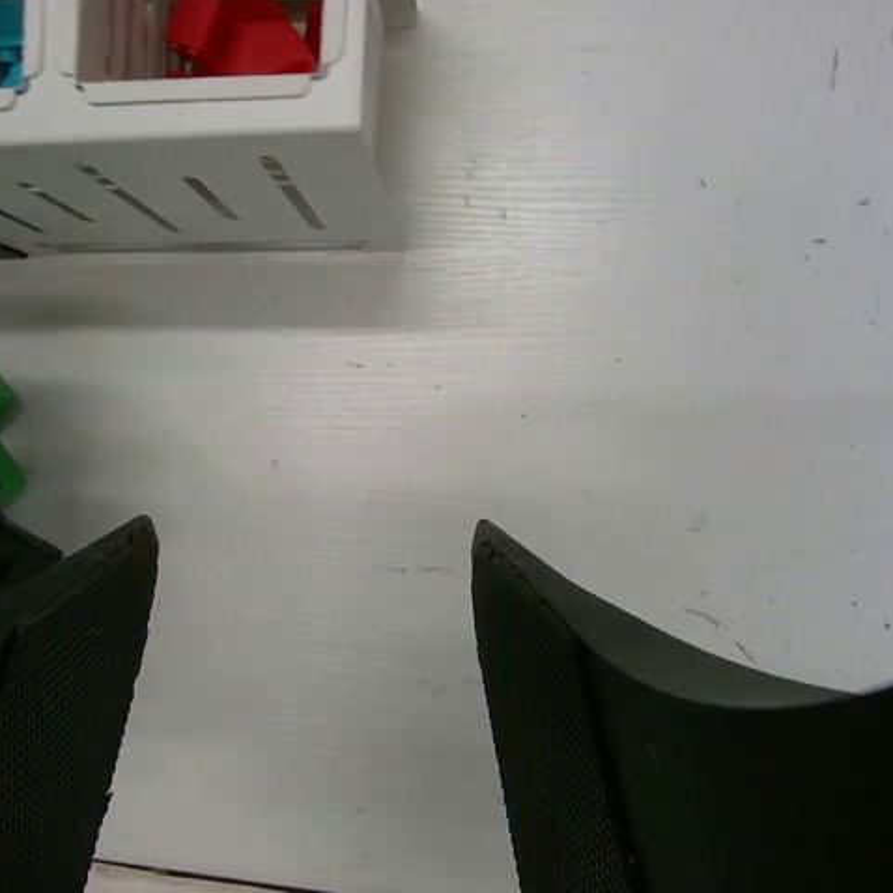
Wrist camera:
If the gripper needs to reach the small green brick at pixel (8,477), does it go left or right from the camera's viewpoint?
Left.
When adding a border on one side to centre the white bin at pixel (70,163), which side gets the border, right or left?
Left.
